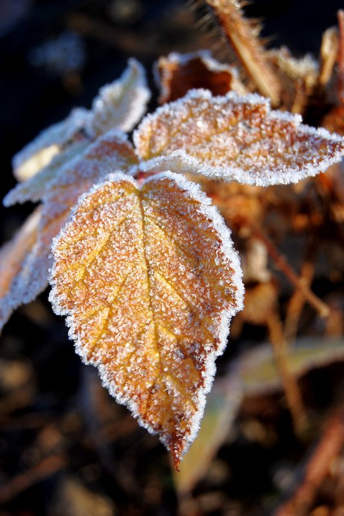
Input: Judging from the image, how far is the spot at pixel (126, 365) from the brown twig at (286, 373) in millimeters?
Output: 86
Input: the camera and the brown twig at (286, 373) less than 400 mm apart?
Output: Yes
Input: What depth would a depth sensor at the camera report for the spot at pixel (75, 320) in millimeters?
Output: 98
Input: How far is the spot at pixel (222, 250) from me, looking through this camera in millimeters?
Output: 96
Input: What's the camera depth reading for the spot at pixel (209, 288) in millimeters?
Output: 97
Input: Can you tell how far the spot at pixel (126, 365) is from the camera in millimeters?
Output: 97
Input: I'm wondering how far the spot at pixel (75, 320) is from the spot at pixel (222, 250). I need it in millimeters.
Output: 23
